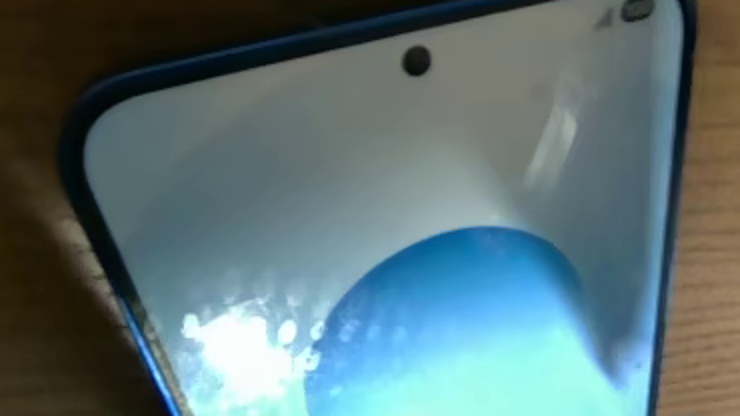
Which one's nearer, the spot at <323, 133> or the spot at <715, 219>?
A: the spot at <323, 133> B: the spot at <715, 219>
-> A
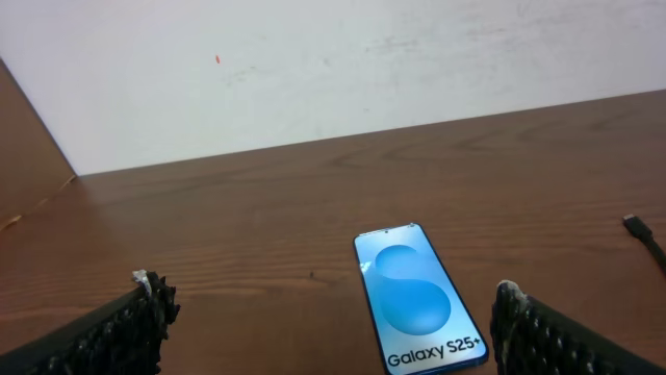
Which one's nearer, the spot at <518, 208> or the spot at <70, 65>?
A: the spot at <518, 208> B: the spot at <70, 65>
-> A
